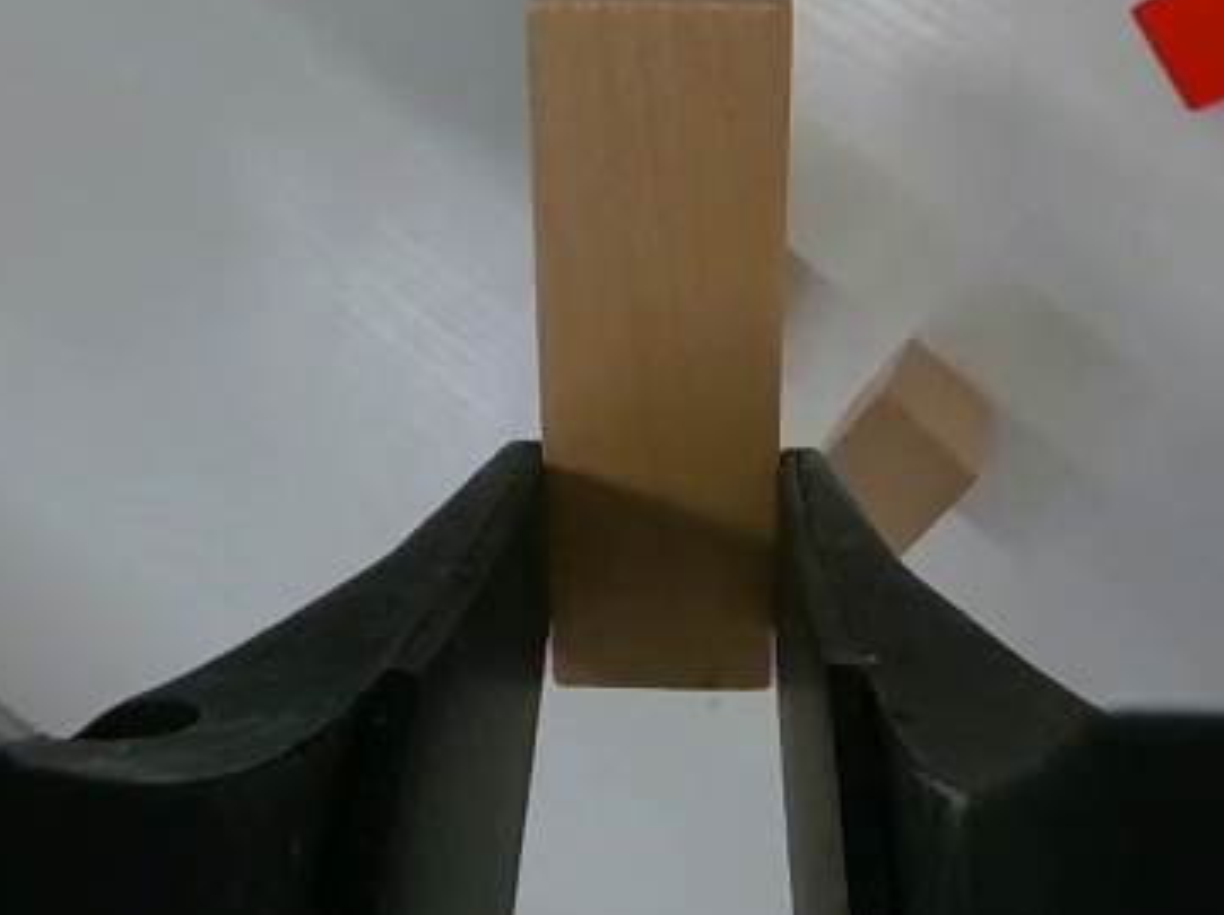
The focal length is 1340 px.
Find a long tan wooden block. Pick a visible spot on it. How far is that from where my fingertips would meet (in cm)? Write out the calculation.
Where the fingertips would meet: pixel (662, 473), depth ≈ 14.9 cm
Long tan wooden block: pixel (659, 83), depth ≈ 12.2 cm
Ahead = object depth - fingertip depth = 12.2 - 14.9 = -2.7 cm
Right of the fingertips ≈ 0.1 cm
Down from the fingertips ≈ -3.9 cm
Distance = √(ahead² + right² + down²) = √((-2.7)² + 0.1² + (-3.9)²) = 4.7 cm
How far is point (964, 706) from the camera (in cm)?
7.7
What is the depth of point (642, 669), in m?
0.143
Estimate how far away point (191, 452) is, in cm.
35.0
